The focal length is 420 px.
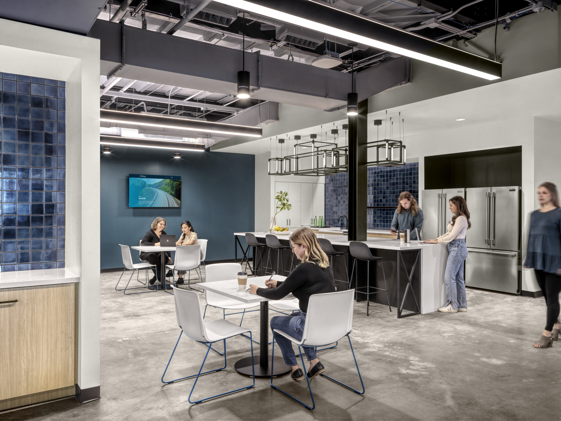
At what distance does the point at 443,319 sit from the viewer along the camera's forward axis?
17.3 feet

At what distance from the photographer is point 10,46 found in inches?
112

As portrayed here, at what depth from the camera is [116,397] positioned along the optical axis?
3074mm

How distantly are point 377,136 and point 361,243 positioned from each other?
11.4ft

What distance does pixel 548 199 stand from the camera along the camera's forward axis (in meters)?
4.07

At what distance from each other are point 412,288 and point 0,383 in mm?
4555

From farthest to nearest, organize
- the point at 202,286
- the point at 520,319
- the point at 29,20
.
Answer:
the point at 520,319
the point at 202,286
the point at 29,20

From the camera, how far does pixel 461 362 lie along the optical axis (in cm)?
377

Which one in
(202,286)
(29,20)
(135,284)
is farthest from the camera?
(135,284)

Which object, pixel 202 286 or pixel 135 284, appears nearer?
pixel 202 286

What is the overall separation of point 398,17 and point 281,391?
4.10 metres

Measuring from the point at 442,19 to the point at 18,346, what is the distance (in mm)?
5042

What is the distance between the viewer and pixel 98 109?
3.13 meters

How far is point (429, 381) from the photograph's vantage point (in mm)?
3338

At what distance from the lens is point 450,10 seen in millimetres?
4578

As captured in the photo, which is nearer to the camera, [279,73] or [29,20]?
[29,20]

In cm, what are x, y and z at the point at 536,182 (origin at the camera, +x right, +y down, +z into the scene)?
(410, -45, 672)

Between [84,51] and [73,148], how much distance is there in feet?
2.42

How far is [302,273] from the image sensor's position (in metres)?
3.12

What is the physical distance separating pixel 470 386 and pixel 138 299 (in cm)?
493

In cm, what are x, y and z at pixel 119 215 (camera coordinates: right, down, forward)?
(-373, 12, 971)

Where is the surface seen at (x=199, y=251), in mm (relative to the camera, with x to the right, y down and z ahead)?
(-1385, 705, 7176)

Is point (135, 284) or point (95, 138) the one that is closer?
point (95, 138)
